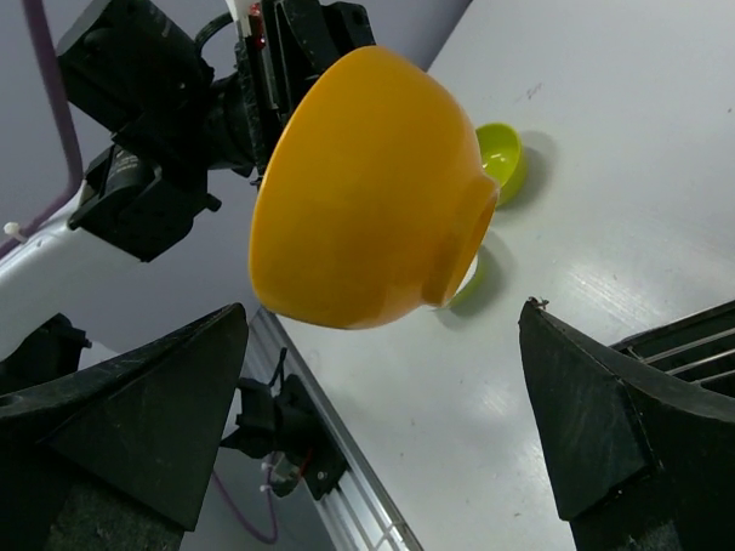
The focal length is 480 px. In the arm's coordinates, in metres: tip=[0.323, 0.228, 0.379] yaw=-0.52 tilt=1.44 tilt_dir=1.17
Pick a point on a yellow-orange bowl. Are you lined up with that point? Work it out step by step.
Yellow-orange bowl: pixel (364, 199)
Spot straight below the gripper: (694, 449)
Offset right in the image ≈ 0.015 m (as if seen from straight overhead; perspective puts the point's pixel left of the landing spot)
Offset up in the image ≈ 0.025 m
Image right, in the arm's axes = (cos(yaw), sin(yaw)) = (cos(-0.52), sin(-0.52)) = (0.868, -0.497)
Image up, in the arm's axes = (-sin(yaw), cos(yaw)) = (0.497, 0.868)
Move = offset right × image right + offset up × image up = 0.015 × (0.868, -0.497) + 0.025 × (0.497, 0.868) = (0.025, 0.014) m
Goal = tip + move = (0.323, 0.228) + (0.025, 0.014) = (0.348, 0.242) m
Length of the move = √(0.025² + 0.014²) = 0.029 m
Lined up (within 0.02 m)? 0.029 ≥ 0.02, so no
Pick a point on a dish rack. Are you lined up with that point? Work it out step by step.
Dish rack: pixel (728, 333)
Spot straight below the gripper: (694, 449)
Offset right in the image ≈ 0.055 m
Offset up in the image ≈ 0.075 m
Image right, in the arm's axes = (cos(yaw), sin(yaw)) = (cos(-0.52), sin(-0.52)) = (0.868, -0.497)
Image up, in the arm's axes = (-sin(yaw), cos(yaw)) = (0.497, 0.868)
Move = offset right × image right + offset up × image up = 0.055 × (0.868, -0.497) + 0.075 × (0.497, 0.868) = (0.085, 0.038) m
Goal = tip + move = (0.323, 0.228) + (0.085, 0.038) = (0.408, 0.266) m
Length of the move = √(0.085² + 0.038²) = 0.093 m
Lined up (within 0.02 m)? 0.093 ≥ 0.02, so no
